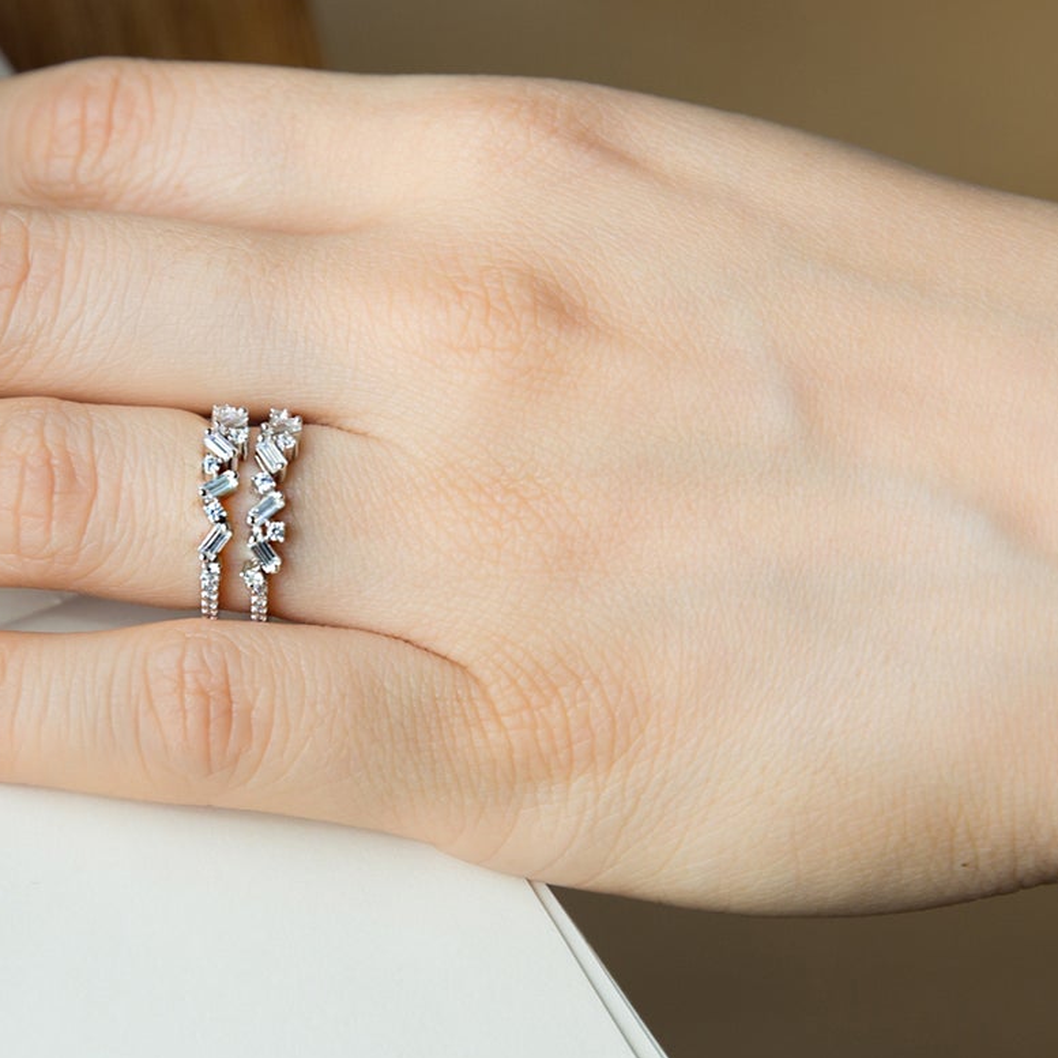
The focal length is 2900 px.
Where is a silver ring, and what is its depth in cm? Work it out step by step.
Pixel: (267, 508)
Edge pixels: (253, 620), (281, 409)
Span in pixels = sqrt((281 - 253)^2 + (620 - 409)^2) = 213 px
Real span ≈ 2.0 cm
Depth = focal length * real span / span in pixels = 2900 * 2.0 / 213 = 27.2 cm
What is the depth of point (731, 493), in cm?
27.5
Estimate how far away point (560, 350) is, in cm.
28.0
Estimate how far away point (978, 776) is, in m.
0.27
